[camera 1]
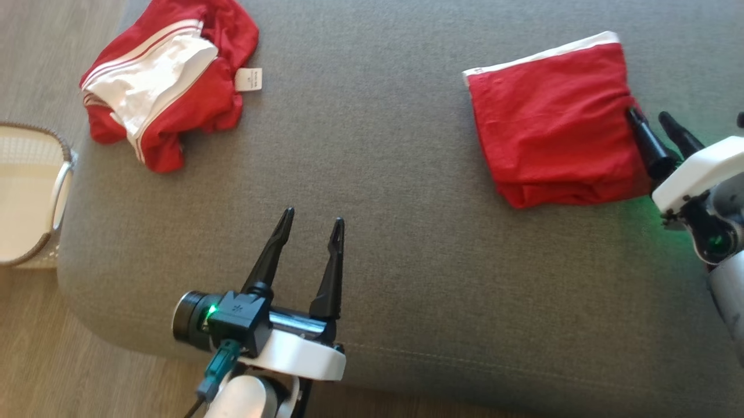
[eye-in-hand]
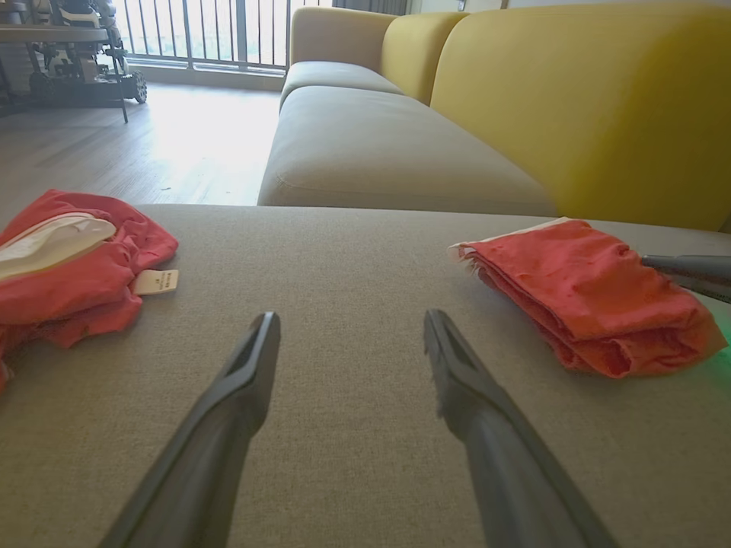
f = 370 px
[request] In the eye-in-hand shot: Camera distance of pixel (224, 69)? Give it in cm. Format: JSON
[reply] {"estimate_cm": 345.3}
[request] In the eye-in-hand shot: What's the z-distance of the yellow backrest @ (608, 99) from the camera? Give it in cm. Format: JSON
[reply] {"estimate_cm": 68.5}
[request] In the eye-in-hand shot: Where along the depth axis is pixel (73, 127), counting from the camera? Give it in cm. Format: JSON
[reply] {"estimate_cm": 193.8}
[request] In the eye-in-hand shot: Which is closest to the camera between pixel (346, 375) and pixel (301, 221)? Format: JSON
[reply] {"estimate": "pixel (346, 375)"}
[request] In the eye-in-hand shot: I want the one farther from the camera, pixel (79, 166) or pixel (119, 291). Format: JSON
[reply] {"estimate": "pixel (79, 166)"}
